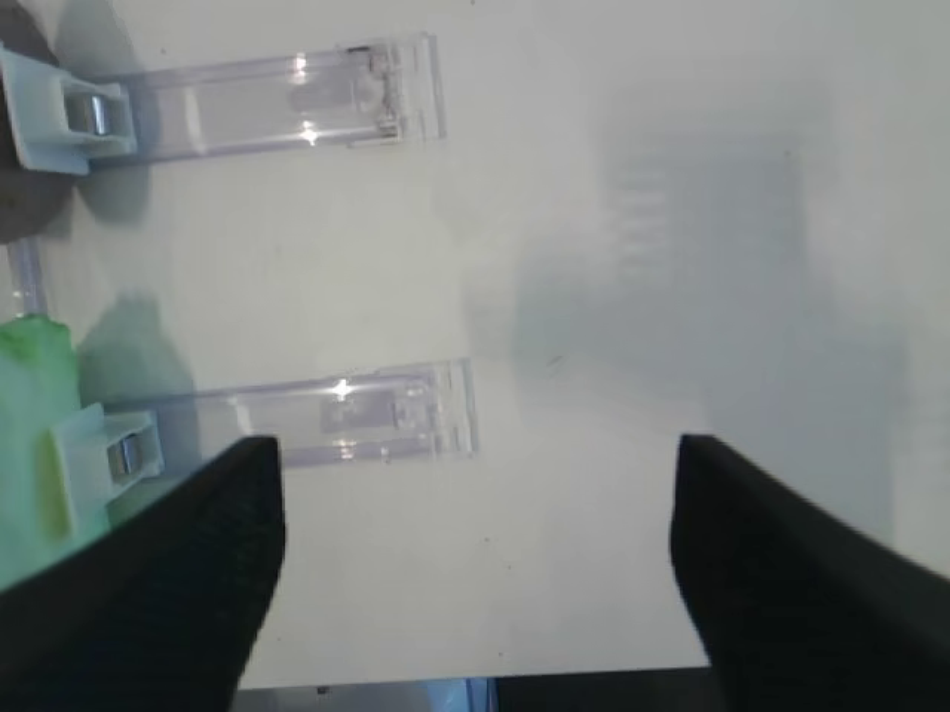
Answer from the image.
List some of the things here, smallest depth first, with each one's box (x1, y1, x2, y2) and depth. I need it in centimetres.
- dark brown object: [0, 0, 77, 245], 24.8 cm
- green object: [0, 316, 80, 587], 24.8 cm

